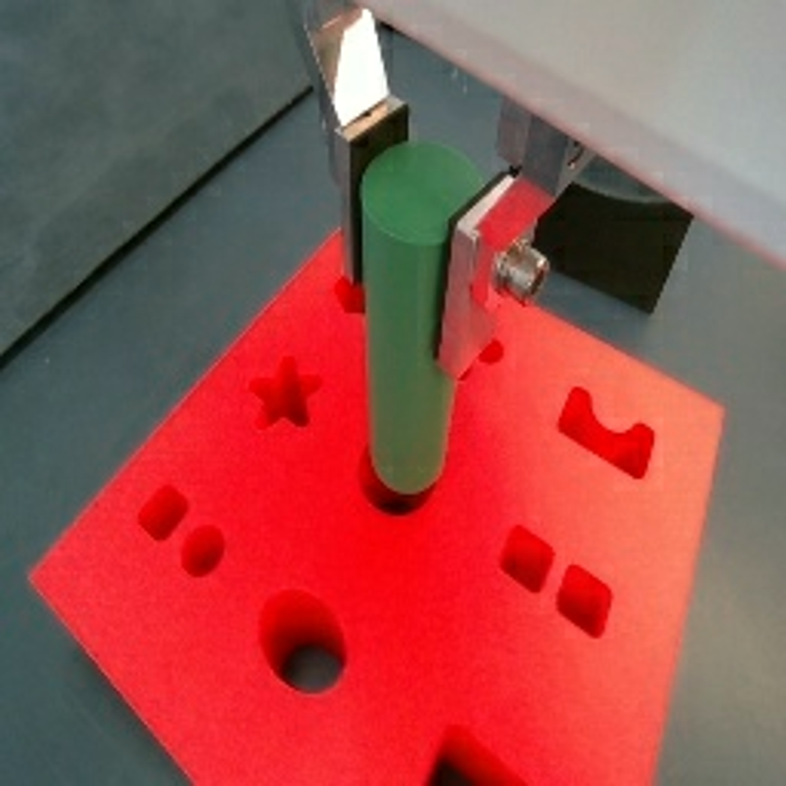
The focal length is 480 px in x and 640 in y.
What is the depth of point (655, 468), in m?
0.218
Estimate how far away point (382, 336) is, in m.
0.141
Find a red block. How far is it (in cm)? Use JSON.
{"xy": [526, 624], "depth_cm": 18.4}
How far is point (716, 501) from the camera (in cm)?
26.4
